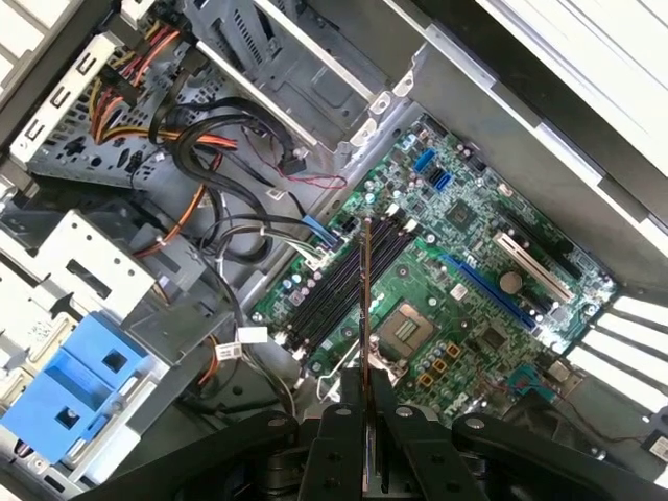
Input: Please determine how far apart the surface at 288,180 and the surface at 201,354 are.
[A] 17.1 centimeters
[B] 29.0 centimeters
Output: A
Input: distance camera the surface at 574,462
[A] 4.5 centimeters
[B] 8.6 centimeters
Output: B
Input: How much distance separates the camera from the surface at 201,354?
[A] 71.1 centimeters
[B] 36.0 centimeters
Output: B
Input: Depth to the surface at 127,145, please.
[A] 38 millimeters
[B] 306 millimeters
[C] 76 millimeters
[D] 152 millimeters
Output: B
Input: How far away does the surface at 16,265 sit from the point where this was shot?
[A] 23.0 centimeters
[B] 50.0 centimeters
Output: A
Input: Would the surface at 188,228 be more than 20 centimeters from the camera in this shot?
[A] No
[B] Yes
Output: B
